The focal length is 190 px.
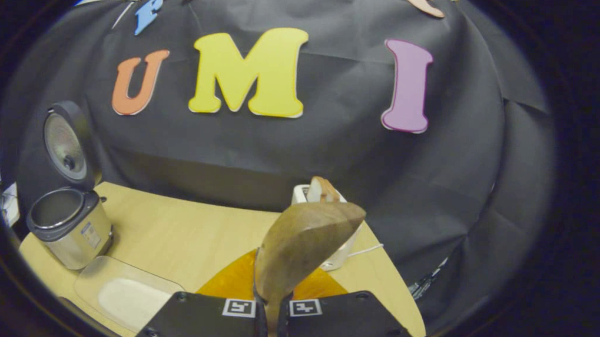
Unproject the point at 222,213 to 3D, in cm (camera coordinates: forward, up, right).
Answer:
(54.7, -15.8, -23.6)

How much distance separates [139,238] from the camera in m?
0.34

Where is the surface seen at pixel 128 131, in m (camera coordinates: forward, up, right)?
(0.499, 0.176, -0.631)

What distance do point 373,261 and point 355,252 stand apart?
0.191 feet

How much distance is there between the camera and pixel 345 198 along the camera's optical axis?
0.56 m

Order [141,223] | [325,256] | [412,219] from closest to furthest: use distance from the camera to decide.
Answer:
[325,256]
[141,223]
[412,219]

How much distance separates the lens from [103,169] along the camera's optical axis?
0.52 metres

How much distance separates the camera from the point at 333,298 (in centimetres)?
7.0

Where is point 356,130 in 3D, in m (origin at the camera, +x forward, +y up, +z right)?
(0.469, 0.108, 0.145)

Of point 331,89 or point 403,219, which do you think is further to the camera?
point 403,219

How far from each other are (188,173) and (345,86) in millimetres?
549

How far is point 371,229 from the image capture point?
59.5cm

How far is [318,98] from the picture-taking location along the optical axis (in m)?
0.46

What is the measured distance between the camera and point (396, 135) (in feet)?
1.51

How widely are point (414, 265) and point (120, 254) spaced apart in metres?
0.94

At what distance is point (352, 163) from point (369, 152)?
0.190ft

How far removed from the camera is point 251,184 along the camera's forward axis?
1.815 ft

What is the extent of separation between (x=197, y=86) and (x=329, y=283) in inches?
23.93

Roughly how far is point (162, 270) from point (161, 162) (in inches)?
16.75

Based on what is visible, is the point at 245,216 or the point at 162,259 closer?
the point at 162,259

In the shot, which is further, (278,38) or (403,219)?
(403,219)

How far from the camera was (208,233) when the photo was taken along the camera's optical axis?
0.44m

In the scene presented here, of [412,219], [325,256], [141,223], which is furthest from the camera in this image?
[412,219]
